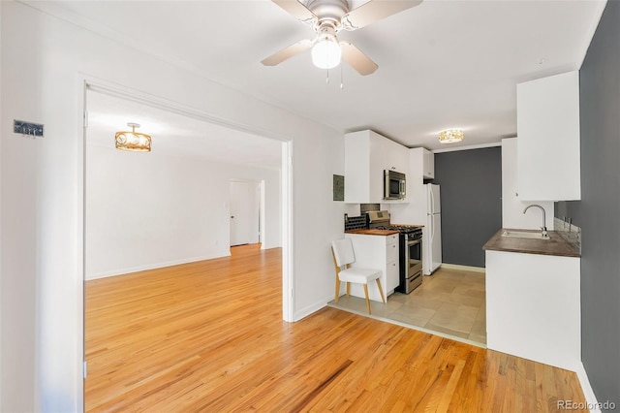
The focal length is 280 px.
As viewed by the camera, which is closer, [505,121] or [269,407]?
[269,407]

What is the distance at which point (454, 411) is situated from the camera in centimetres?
179

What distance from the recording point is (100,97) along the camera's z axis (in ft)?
9.46

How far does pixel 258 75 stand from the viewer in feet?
7.80

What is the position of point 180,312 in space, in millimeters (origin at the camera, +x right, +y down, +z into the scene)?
(-1620, 1329, 3490)

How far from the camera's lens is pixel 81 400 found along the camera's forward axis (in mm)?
1656

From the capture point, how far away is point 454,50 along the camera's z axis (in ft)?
6.61

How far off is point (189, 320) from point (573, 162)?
4.01 m

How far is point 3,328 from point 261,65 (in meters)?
2.25

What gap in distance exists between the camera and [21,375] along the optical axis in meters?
1.46

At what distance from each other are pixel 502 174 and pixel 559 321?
10.4 ft

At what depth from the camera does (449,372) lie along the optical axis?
2201 mm

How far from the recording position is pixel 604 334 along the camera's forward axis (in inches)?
62.6

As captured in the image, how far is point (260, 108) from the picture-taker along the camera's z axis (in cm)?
286

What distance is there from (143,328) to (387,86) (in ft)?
11.7

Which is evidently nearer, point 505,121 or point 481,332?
point 481,332

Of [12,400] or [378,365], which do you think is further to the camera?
[378,365]

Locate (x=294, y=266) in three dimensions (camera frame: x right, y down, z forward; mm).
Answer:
(-185, 689, 3225)

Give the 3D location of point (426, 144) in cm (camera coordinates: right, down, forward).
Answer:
(218, -115, 521)

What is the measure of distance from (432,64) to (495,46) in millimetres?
418

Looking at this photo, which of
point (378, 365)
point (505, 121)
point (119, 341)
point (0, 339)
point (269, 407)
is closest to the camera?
point (0, 339)

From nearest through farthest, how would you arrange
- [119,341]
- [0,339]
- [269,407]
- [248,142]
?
[0,339] → [269,407] → [119,341] → [248,142]

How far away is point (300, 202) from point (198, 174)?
4.22m
